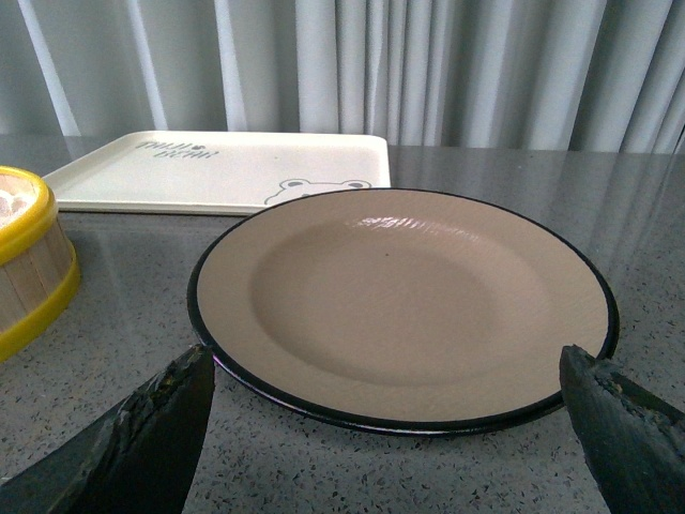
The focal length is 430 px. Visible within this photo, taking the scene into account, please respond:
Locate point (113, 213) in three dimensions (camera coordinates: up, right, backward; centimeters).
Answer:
(4.8, -22.5, -41.6)

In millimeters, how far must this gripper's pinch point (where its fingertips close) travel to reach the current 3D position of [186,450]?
45

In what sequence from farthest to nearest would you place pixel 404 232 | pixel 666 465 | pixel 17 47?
1. pixel 17 47
2. pixel 404 232
3. pixel 666 465

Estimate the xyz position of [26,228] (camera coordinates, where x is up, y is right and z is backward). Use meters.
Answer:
(0.020, -0.185, -0.247)

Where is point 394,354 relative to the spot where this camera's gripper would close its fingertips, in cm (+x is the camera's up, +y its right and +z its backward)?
(-2.7, 1.9, -12.6)

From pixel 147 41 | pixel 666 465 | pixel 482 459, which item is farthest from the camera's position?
pixel 147 41

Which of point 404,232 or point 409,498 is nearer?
point 409,498

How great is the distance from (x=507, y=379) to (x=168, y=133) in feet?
2.026

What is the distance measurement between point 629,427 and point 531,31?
632 mm

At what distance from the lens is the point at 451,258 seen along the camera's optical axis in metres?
0.296

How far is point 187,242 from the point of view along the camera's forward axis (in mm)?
365

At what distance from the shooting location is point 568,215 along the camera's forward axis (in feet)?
1.404

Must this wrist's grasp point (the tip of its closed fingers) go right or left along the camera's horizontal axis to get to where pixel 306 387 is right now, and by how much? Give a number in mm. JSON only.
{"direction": "left", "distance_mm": 22}

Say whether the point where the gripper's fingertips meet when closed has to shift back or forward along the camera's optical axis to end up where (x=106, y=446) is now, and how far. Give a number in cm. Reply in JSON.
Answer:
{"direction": "back", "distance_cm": 3.4}

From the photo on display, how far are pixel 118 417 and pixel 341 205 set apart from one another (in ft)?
0.855

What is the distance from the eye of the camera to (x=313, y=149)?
1.997 feet

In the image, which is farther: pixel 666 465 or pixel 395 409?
pixel 395 409

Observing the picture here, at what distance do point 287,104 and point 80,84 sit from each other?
31.4 cm

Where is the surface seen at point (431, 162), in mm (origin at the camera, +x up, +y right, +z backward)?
(136, 121, -578)

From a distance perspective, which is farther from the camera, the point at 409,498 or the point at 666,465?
the point at 409,498

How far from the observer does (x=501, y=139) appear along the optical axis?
642mm

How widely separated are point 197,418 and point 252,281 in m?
0.158

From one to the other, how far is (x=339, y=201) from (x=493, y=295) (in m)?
0.131

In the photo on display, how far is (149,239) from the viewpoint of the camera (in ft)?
1.214

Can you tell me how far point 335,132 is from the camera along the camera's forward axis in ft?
2.074

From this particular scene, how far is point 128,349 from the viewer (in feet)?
0.819

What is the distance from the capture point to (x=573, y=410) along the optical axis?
0.093 m
